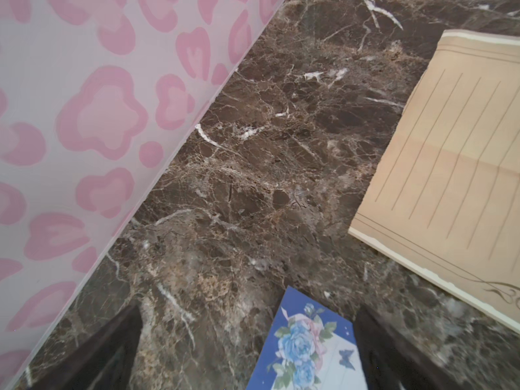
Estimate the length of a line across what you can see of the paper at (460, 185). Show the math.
Physical size ≈ 19.8 cm
Opposite edges: (460, 30), (460, 296)
Apparent size = 296 − 30 = 266 px
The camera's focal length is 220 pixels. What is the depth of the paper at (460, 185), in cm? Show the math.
Distance = focal length × physical size / apparent size = 220 × 19.8 / 266 = 16.4 cm
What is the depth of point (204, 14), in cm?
27.5
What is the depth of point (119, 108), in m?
0.244
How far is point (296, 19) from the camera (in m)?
0.284
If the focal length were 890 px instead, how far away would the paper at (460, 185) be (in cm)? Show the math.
Distance = focal length × physical size / apparent size = 890 × 19.8 / 266 = 66.2 cm
